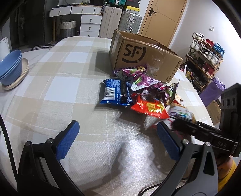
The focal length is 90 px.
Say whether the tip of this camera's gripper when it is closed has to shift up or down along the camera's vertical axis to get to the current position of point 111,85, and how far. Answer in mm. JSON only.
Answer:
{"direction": "up", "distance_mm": 55}

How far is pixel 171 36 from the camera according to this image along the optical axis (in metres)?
2.134

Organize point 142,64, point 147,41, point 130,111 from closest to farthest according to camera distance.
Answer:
point 130,111 → point 142,64 → point 147,41

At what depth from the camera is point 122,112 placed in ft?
0.657

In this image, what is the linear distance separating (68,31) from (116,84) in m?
2.031

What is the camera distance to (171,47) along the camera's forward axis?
243.8cm

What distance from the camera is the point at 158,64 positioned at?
261mm

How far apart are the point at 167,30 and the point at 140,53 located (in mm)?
2900

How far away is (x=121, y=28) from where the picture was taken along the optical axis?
1.484 meters

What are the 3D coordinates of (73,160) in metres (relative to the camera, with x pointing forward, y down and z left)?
(0.114, 0.108, 0.073)

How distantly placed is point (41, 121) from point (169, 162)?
0.279 m

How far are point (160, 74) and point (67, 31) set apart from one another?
2.043 metres

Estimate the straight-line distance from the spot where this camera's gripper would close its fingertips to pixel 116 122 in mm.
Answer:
55

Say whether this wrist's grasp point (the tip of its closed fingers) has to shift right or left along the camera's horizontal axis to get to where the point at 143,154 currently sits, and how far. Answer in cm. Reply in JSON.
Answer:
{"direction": "right", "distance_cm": 4.9}

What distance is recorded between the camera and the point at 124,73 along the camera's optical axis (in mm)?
236

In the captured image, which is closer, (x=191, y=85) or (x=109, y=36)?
(x=191, y=85)

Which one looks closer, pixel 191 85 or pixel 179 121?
pixel 179 121

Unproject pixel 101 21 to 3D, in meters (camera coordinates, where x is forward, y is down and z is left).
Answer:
(1.326, -1.374, 0.313)

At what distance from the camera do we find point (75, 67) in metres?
0.274

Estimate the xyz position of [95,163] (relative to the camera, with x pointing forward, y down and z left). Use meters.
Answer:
(0.120, 0.113, 0.038)

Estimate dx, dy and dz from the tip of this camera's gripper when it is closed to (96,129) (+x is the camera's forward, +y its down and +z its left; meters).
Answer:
(0.032, 0.030, 0.041)

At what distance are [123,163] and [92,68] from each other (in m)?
0.279

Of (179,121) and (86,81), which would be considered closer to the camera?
(179,121)

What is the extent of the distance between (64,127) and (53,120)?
2.9 cm

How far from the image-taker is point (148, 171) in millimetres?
121

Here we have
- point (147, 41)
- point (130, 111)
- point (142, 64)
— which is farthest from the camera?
point (147, 41)

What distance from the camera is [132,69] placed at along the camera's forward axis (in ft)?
0.808
